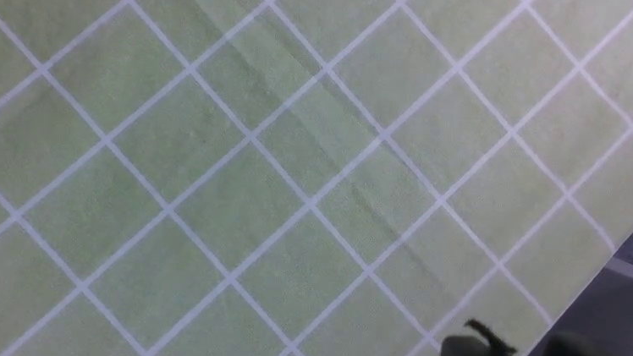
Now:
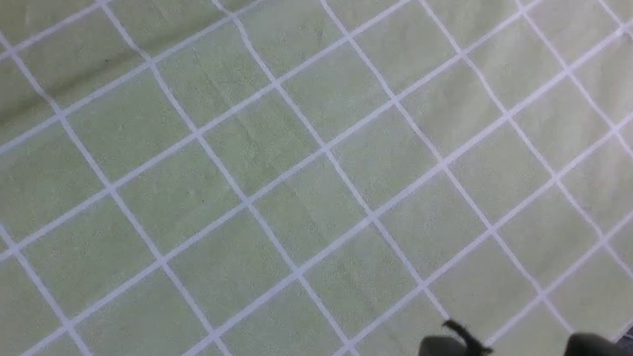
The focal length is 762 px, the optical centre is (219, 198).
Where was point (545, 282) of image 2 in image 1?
[570, 181]
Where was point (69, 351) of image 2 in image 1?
[87, 311]
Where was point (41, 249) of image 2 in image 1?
[44, 213]
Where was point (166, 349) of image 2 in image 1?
[183, 297]
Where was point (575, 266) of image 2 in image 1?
[601, 159]
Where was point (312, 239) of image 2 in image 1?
[323, 166]
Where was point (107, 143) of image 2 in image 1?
[98, 90]
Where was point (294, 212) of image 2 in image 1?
[302, 139]
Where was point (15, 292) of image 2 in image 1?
[24, 258]
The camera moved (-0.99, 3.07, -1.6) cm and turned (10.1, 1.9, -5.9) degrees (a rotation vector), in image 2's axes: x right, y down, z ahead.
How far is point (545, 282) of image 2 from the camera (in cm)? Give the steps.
In image 1: (570, 181)
Lens distortion: small
With the camera's turn undone = (570, 181) rotated by (-10.1, -1.9, 5.9) degrees = (538, 350)
Parallax in y = 350 - 282 = 68 px
Pixels from centre = 350 - 198 = 152 px
Depth = (focal length × move down - pixels from centre × move ahead) / parallax = (762 × 3.07 - 152 × (-1.6)) / 68 = (2339.34 - (-243.2)) / 68 = 2582.54 / 68 = 38.0 cm
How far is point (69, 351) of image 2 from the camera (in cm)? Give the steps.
In image 1: (87, 311)
Lens distortion: small
With the camera's turn undone = (87, 311) rotated by (-10.1, -1.9, 5.9) degrees = (36, 438)
Parallax in y = 438 - 351 = 87 px
Pixels from centre = 438 - 198 = 240 px
Depth = (focal length × move down - pixels from centre × move ahead) / parallax = (762 × 3.07 - 240 × (-1.6)) / 87 = (2339.34 - (-384)) / 87 = 2723.34 / 87 = 31.3 cm
